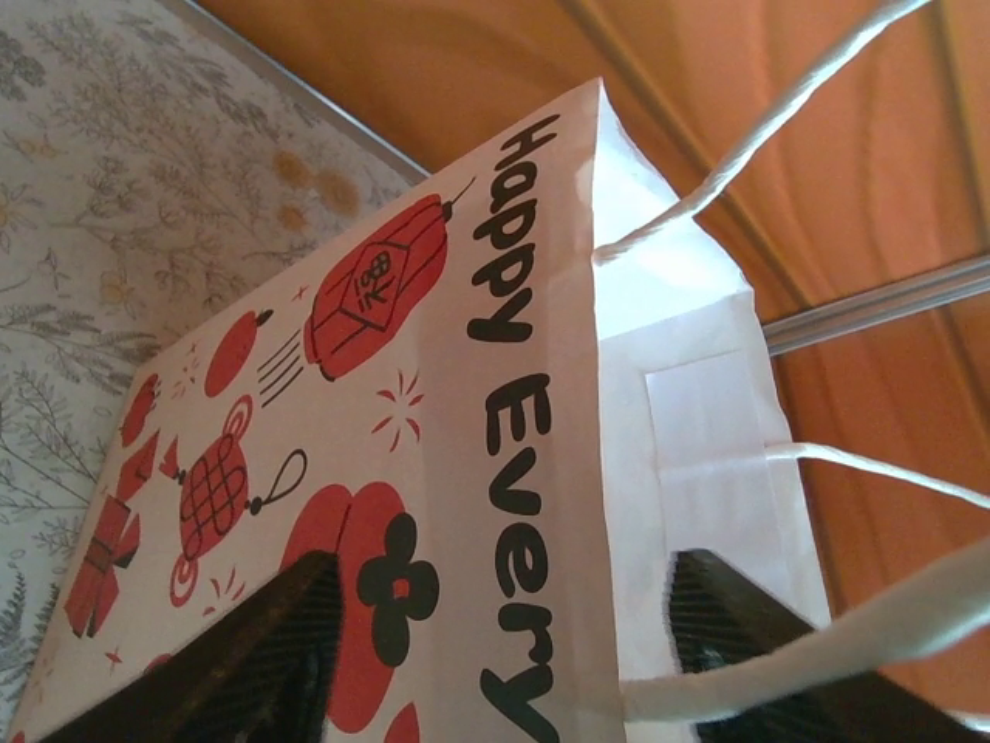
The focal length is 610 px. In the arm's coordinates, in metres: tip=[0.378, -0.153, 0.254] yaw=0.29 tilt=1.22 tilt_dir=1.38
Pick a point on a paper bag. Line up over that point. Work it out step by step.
Paper bag: pixel (424, 403)
Going straight down, the gripper lands at: (14, 659)
Gap right in the image ≈ 0.005 m
Gap up in the image ≈ 0.042 m
Image right, in the arm's axes = (cos(yaw), sin(yaw)) = (cos(0.29), sin(0.29)) = (0.958, 0.286)
Image up, in the arm's axes = (-sin(yaw), cos(yaw)) = (-0.286, 0.958)
Move = gap right · image right + gap up · image up = 0.005 · (0.958, 0.286) + 0.042 · (-0.286, 0.958) = (-0.007, 0.042) m
Target = tip + move = (0.378, -0.153) + (-0.007, 0.042) = (0.371, -0.111) m
Distance to move = √((-0.007)² + 0.042²) = 0.043 m
Already lined up (within 0.02 m)? 0.043 ≥ 0.02, so no
